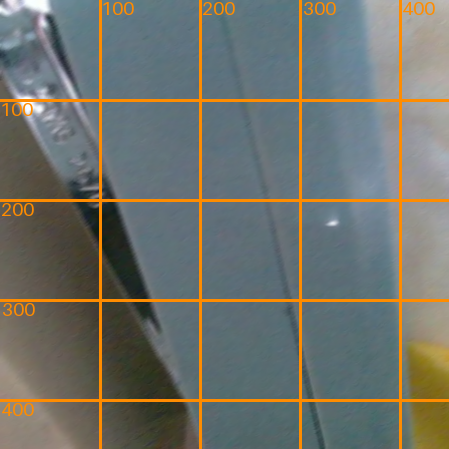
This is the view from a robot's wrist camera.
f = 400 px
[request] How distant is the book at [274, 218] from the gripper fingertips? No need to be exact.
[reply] 0.06 m.
